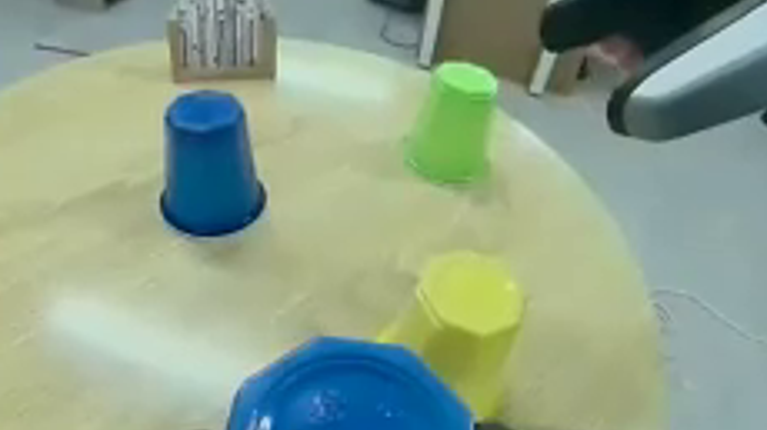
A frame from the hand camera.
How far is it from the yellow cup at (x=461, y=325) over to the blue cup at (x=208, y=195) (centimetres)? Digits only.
17.9

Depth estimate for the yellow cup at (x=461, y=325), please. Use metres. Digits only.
0.201

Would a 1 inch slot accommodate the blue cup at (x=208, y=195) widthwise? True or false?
False

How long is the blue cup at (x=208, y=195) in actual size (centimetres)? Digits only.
9.2

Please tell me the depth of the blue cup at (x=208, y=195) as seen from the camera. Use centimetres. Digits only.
31.0

